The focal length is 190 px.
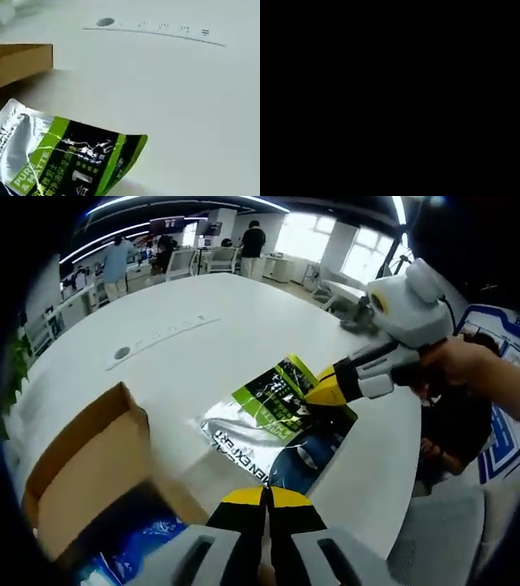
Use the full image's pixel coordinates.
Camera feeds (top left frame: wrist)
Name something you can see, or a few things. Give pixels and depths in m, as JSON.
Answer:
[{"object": "white round worktop", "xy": [227, 102], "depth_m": 0.224}]

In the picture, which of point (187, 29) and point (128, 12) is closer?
point (187, 29)

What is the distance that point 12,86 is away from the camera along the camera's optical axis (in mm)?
287

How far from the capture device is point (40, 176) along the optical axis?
0.425 feet

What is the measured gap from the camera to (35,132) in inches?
6.14

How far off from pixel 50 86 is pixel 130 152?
7.73 inches

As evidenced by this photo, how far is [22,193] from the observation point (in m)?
0.12

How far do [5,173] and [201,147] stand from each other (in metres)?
0.20

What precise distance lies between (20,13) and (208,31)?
0.65 m

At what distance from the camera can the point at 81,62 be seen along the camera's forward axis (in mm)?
303

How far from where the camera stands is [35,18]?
50.3cm

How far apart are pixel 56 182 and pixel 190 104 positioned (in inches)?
6.88

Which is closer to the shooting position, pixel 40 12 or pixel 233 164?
pixel 233 164

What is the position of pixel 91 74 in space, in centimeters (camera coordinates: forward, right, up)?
(27.9, -5.7, 3.6)

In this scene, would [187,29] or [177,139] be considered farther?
[187,29]

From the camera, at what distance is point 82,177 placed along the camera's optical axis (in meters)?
0.13

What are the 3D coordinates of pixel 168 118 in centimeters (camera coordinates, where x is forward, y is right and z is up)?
(21.6, 4.5, -2.3)

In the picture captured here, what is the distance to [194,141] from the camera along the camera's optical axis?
193 mm
